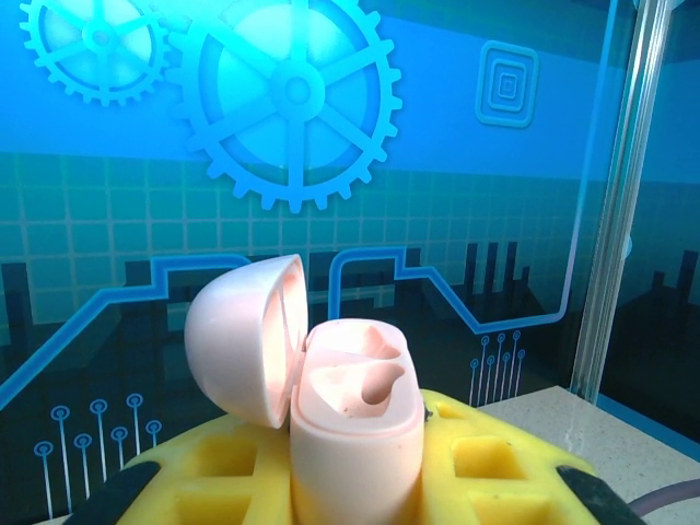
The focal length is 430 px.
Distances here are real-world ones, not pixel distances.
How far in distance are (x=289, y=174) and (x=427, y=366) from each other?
37.6 cm

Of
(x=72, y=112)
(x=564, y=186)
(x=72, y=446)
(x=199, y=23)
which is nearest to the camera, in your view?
(x=72, y=112)

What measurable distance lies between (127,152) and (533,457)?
47.9cm

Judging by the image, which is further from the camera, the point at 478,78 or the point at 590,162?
the point at 590,162

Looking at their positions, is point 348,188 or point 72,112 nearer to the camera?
point 72,112

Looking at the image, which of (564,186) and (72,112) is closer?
(72,112)

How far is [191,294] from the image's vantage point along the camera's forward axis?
500mm

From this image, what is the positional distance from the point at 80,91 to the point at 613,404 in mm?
965

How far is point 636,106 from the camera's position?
28.53 inches

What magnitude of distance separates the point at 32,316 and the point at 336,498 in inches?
19.50

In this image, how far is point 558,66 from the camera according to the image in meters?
0.67

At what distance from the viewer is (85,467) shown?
487mm

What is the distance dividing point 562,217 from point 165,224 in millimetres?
641

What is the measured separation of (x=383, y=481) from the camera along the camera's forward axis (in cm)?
6.1

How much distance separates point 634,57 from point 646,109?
0.09 m

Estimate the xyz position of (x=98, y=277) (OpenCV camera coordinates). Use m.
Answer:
(-0.269, 0.017, 0.454)

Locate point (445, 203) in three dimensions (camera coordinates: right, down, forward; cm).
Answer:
(14.2, -8.6, 63.2)

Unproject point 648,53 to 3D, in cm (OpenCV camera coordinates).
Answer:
(49.7, -34.8, 70.3)

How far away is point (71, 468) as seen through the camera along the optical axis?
0.48m

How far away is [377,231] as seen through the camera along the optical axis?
1.944 feet

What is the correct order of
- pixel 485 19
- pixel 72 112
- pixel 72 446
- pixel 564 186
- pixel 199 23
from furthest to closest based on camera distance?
pixel 564 186 > pixel 485 19 > pixel 72 446 > pixel 199 23 > pixel 72 112

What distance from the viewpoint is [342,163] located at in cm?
55.0

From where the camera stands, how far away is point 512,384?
2.568 ft
